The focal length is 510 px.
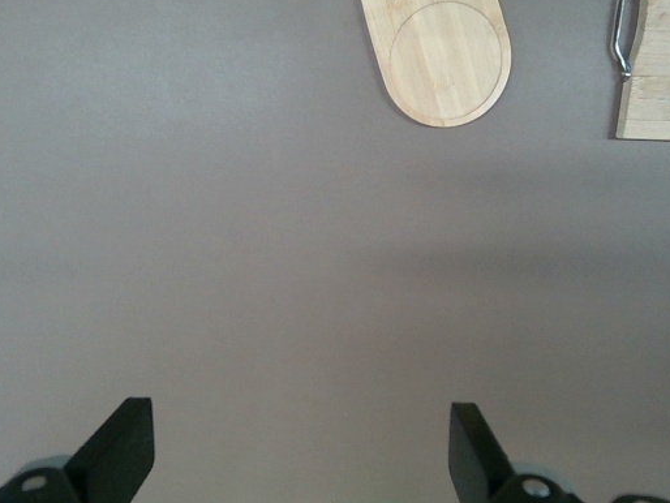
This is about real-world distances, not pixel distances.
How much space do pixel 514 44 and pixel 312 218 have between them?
0.290 metres

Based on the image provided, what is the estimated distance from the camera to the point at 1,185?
1.904 feet

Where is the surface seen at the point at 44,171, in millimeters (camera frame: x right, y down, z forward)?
(-335, -93, 576)

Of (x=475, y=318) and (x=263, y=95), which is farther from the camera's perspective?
(x=475, y=318)

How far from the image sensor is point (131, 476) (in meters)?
0.138

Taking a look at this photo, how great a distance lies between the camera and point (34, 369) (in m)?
0.639

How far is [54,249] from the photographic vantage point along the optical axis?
0.599 m

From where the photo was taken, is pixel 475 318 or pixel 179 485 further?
pixel 179 485

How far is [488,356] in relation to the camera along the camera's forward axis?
0.624 metres

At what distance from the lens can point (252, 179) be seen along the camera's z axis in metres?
0.574

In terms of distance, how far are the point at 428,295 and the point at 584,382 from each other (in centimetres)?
23.0

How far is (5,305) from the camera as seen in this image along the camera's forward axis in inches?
24.32

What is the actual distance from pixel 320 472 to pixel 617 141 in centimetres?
54.3

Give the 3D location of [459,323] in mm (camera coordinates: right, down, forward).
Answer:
(151, 87, 614)

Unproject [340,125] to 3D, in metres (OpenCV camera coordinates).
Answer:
(0.006, -0.140, 0.558)

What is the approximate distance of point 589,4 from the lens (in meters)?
0.523

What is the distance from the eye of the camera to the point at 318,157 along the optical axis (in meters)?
0.567

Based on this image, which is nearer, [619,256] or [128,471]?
[128,471]

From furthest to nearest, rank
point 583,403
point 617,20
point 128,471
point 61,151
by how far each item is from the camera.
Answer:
point 583,403
point 61,151
point 617,20
point 128,471

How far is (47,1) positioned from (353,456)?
2.114ft

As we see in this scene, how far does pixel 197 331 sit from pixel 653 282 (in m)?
0.551

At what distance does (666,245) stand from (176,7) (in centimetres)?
61.5

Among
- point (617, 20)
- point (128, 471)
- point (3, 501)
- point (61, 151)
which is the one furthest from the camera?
point (61, 151)
